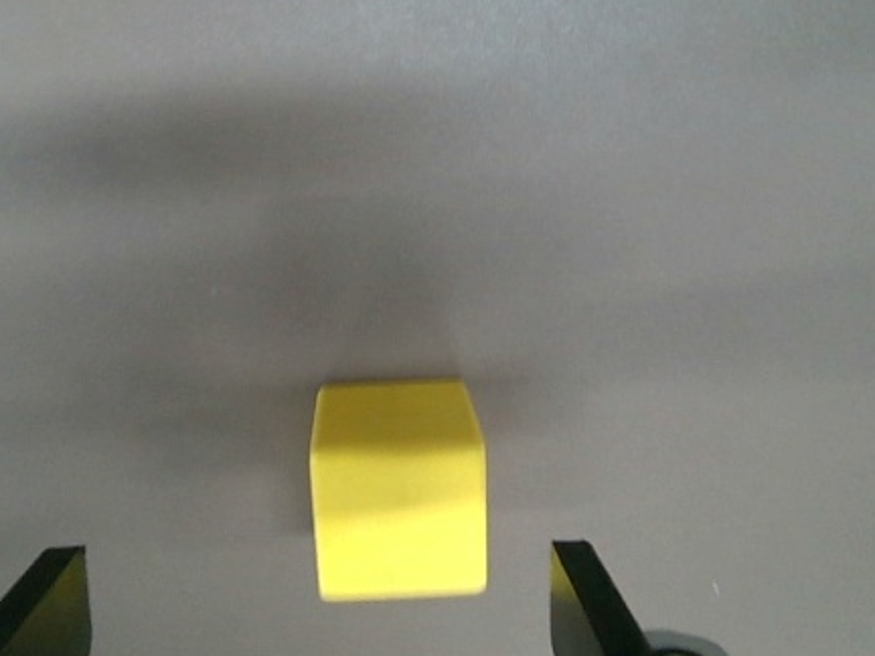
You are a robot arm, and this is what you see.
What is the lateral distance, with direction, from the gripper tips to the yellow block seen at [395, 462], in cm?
Close to 1.8cm right.

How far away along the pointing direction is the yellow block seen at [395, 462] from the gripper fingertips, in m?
0.055m along the approach axis.

